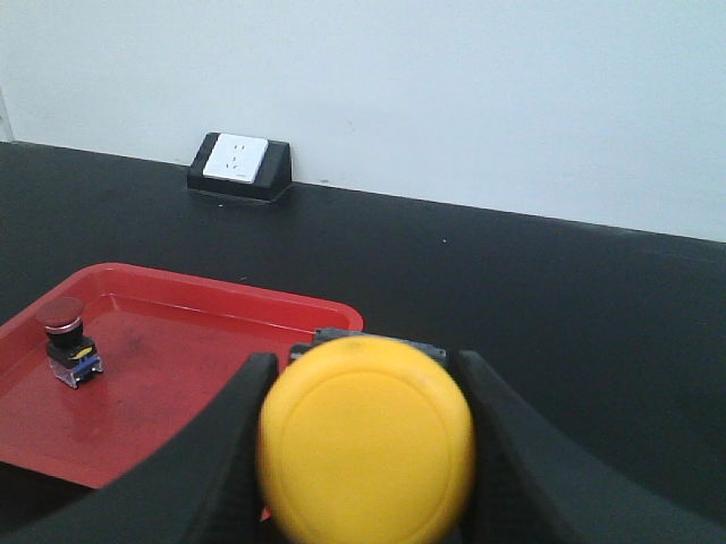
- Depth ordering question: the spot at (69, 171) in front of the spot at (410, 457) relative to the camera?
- no
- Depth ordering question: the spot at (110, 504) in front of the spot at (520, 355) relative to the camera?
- yes
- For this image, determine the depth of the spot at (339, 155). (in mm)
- 926 mm
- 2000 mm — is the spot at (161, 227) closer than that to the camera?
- yes
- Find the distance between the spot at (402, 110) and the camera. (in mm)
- 861 mm
